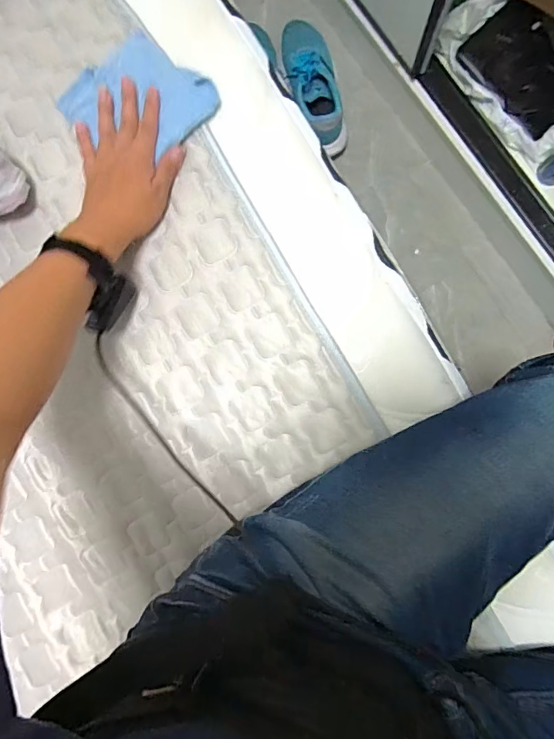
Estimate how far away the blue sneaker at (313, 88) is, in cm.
97.0
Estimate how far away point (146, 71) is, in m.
0.55
